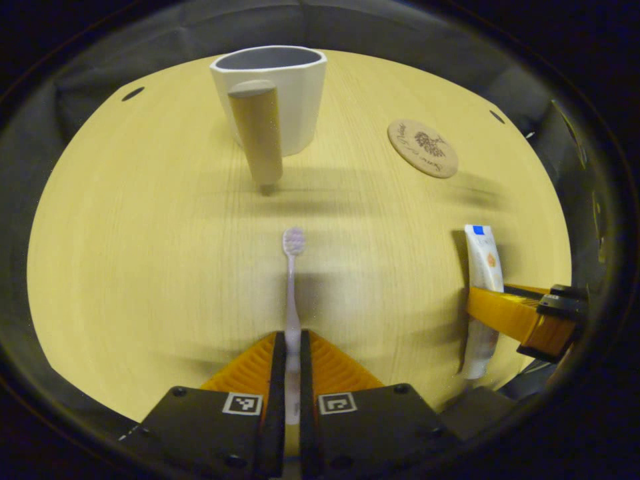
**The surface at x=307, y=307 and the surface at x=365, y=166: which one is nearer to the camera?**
the surface at x=307, y=307

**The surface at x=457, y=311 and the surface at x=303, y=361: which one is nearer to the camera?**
the surface at x=303, y=361

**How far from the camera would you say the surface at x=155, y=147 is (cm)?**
~15.4 centimetres

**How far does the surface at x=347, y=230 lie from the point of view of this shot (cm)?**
~16.0 centimetres

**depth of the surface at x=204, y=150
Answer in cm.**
~16.0 centimetres

